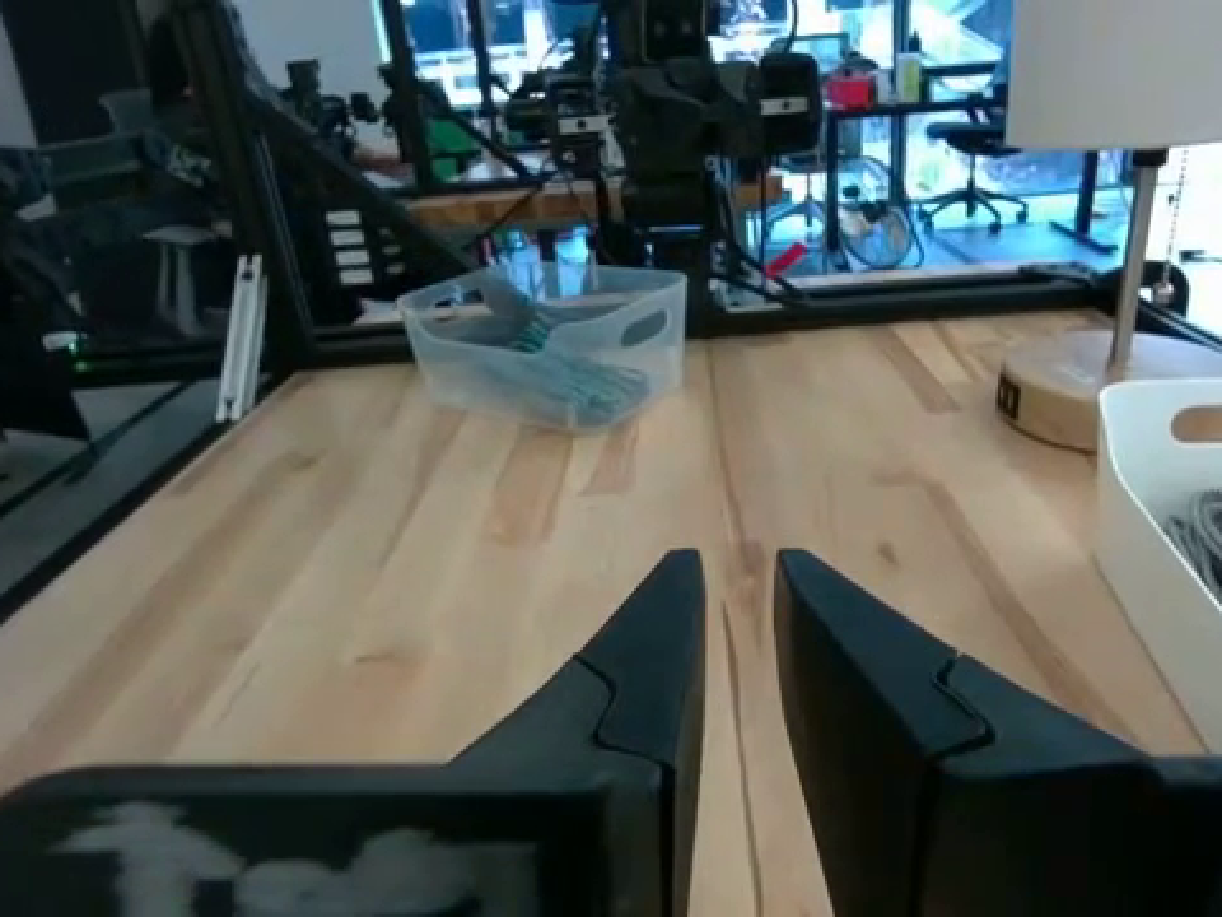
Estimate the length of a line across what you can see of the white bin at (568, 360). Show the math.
Real size: about 19.7 cm
Opposite edges: (413, 347), (681, 347)
Size in the image = 681 - 413 = 268 px
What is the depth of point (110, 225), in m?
0.717
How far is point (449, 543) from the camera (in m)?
0.453
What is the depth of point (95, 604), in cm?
42.2
